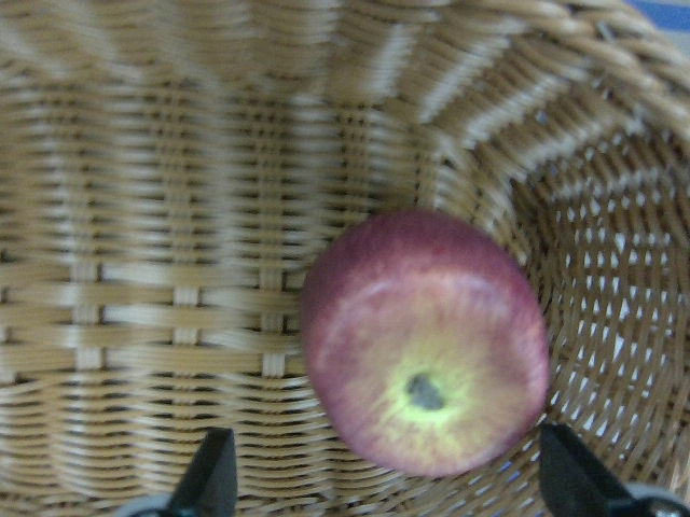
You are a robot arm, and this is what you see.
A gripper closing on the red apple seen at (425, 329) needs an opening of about 7.9 cm.
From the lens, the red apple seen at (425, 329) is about 15.4 cm away.
